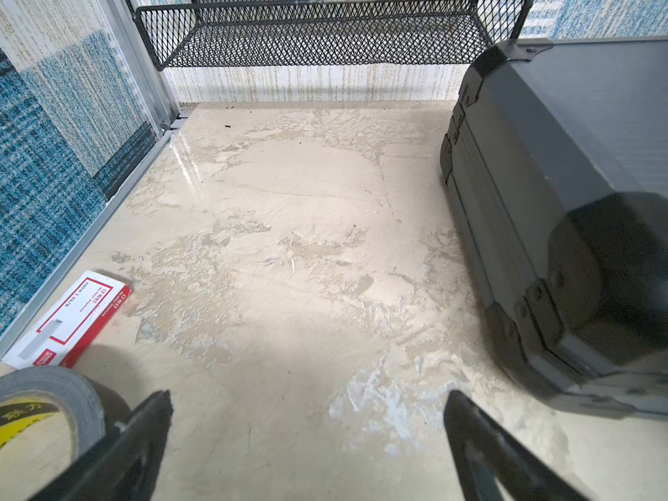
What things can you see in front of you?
tape roll, small box, black case, mesh shelf
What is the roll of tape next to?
The roll of tape is next to the small red-and-white box.
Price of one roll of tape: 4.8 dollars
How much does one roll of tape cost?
4.8 dollars
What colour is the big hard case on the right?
black
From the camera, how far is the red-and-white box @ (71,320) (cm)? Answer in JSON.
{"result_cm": 17.5}
